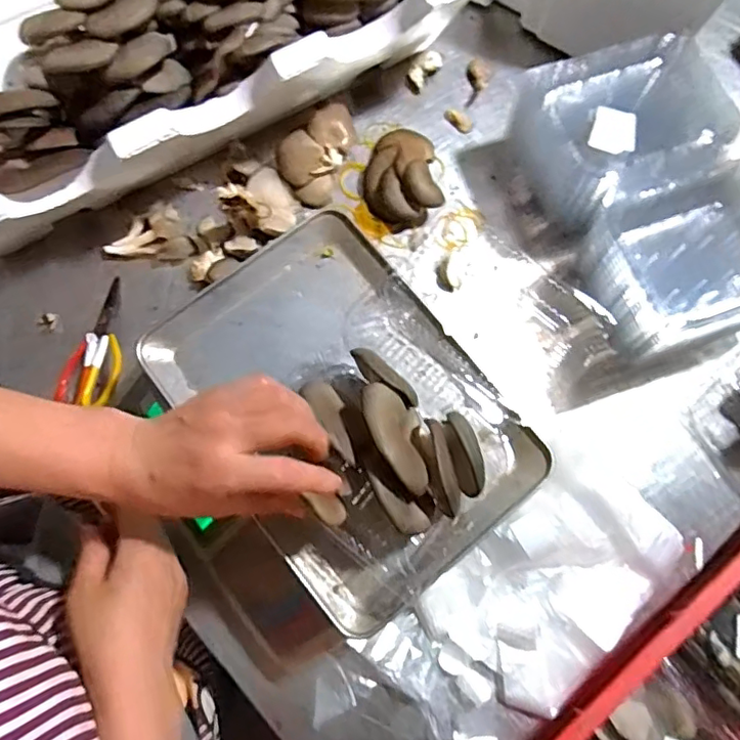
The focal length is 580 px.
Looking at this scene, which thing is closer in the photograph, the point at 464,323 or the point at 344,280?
the point at 344,280

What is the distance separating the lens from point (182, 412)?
38.6 cm

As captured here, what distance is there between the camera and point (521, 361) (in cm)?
65.7

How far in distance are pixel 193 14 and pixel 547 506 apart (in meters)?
0.587

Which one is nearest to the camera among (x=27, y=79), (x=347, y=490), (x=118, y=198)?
(x=347, y=490)

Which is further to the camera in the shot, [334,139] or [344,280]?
[334,139]

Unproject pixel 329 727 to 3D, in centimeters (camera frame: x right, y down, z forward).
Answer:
(-4.0, 34.4, 56.0)

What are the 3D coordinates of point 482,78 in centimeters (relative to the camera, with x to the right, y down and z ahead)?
(13.7, -35.5, 70.6)

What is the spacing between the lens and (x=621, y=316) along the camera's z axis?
0.578 meters

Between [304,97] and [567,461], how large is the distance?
481 mm

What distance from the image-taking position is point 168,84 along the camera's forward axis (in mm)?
576

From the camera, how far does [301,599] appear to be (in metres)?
0.516

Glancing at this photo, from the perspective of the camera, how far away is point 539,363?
656mm

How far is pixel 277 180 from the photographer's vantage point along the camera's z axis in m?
0.655

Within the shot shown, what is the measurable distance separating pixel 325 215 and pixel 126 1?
278 millimetres

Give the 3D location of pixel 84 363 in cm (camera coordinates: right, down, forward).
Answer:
(-29.5, -0.7, 59.4)

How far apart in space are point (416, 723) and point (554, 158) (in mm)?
586

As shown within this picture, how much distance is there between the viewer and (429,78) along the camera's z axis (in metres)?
0.706

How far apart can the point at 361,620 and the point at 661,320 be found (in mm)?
386

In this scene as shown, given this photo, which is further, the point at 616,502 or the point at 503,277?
the point at 503,277

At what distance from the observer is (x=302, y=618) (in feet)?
1.697

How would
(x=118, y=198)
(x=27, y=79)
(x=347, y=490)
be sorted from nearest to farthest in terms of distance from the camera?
1. (x=347, y=490)
2. (x=27, y=79)
3. (x=118, y=198)

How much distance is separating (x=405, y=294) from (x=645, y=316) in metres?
0.233
